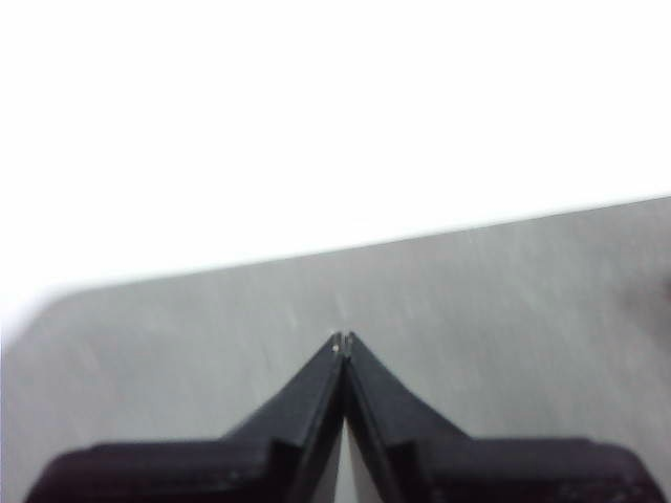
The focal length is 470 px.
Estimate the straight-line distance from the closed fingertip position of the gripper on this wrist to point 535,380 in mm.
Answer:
378

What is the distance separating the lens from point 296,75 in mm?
651

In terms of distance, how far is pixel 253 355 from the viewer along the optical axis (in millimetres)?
543

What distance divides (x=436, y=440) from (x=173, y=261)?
74.7 cm

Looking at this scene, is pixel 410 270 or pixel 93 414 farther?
pixel 410 270

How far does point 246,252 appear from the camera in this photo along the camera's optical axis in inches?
29.81

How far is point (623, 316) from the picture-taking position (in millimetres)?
524

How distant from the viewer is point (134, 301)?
698 mm

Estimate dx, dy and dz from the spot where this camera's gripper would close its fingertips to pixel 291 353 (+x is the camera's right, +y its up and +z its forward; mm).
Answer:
(-58, -88, 403)

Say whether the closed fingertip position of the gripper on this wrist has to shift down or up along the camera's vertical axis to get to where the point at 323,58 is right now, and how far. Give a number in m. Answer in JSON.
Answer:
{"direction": "up", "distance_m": 0.289}

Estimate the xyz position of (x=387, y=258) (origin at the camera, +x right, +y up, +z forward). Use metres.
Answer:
(0.067, -0.009, 0.721)

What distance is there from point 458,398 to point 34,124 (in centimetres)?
64.4

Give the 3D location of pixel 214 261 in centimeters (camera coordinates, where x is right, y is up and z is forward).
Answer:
(-20.5, -1.5, 75.8)

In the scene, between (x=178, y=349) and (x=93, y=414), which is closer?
(x=93, y=414)

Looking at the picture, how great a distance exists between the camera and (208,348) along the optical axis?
567 mm

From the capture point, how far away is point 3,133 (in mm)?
647

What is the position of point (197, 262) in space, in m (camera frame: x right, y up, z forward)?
(-0.231, -0.016, 0.756)

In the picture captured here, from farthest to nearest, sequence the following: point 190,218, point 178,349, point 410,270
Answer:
1. point 190,218
2. point 410,270
3. point 178,349

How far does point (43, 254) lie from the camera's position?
723 millimetres

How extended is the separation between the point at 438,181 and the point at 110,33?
49.3cm

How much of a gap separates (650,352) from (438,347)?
0.663 ft

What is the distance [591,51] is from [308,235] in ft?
1.590

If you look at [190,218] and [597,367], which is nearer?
[597,367]

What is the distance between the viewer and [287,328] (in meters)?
0.583

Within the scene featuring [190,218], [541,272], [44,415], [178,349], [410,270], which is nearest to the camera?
[44,415]

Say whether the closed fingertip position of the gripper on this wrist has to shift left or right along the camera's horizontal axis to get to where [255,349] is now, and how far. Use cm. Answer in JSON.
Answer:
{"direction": "left", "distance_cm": 10.2}

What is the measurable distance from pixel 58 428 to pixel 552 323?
0.524 meters
